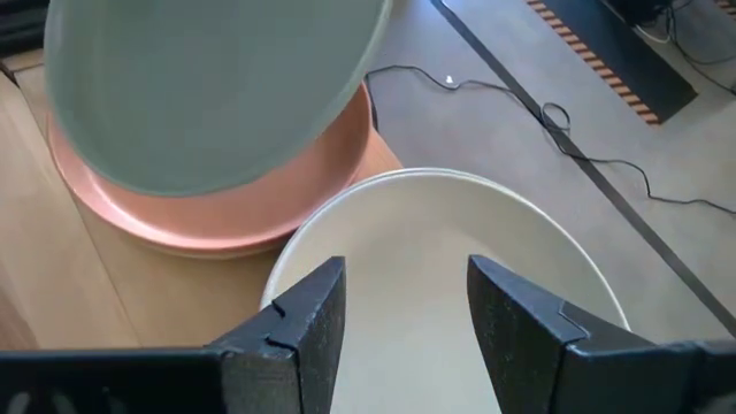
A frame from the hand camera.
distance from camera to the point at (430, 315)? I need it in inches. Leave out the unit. 8.2
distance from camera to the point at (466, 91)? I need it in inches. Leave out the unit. 66.9
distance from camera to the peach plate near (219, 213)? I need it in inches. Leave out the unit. 9.4
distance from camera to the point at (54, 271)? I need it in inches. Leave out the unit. 13.1
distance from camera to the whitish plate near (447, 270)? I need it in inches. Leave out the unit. 8.7
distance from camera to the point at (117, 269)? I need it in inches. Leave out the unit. 13.6
